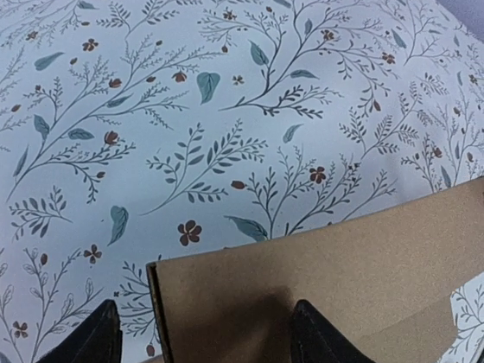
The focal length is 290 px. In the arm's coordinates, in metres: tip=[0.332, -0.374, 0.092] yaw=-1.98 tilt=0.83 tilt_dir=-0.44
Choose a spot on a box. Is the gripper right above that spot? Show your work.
Box: at (381, 273)
Spot straight below the gripper: (205, 318)
Offset right in the picture ≈ 0.070 m
Offset up in the picture ≈ 0.012 m
Picture right, in the arm's axes = (cos(yaw), sin(yaw)) = (cos(-1.98), sin(-1.98)) = (-0.398, -0.917)
Picture up, in the arm's axes = (-sin(yaw), cos(yaw)) = (0.917, -0.398)
Move = offset right × picture right + offset up × picture up = 0.070 × (-0.398, -0.917) + 0.012 × (0.917, -0.398) = (-0.017, -0.069) m
New position = tip + move = (0.332, -0.374) + (-0.017, -0.069) = (0.315, -0.443) m
Length of the move = √((-0.017)² + (-0.069)²) = 0.071 m
Lined up (within 0.02 m)? 0.071 ≥ 0.02, so no
